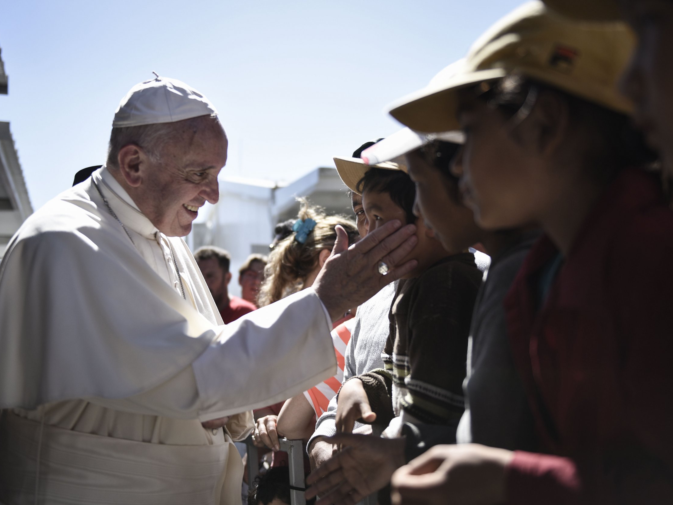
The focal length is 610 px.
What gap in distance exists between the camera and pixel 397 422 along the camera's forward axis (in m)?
1.81

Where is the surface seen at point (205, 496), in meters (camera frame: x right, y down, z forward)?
(-0.56, 1.04, 2.59)

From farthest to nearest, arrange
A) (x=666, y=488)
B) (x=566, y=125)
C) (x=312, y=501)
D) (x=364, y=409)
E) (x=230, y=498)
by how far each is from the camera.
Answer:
(x=312, y=501) > (x=230, y=498) > (x=364, y=409) > (x=566, y=125) > (x=666, y=488)

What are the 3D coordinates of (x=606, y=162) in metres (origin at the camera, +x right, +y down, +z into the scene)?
(0.53, -0.17, 1.20)

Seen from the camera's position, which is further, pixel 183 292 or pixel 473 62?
pixel 183 292

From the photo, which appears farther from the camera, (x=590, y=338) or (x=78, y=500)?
(x=78, y=500)

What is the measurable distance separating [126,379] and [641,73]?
195cm

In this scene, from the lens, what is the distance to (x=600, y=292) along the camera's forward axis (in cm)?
103

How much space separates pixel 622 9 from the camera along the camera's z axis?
1.05 metres

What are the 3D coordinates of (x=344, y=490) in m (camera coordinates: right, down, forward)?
(0.02, 0.68, 1.75)

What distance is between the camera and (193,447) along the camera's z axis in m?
2.55

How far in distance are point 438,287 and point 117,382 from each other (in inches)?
48.8

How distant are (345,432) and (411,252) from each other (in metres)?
0.68

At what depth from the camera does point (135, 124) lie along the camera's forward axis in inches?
119

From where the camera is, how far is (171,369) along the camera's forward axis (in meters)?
2.23

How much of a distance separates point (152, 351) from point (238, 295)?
15.5 meters

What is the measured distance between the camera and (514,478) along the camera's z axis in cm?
104

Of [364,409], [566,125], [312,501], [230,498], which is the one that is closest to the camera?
[566,125]

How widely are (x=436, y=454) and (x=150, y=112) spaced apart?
2415 millimetres

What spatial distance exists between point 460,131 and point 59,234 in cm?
172

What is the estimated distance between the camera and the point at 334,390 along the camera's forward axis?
11.2ft

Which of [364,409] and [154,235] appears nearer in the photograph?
[364,409]

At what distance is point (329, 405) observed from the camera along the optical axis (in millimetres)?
2838
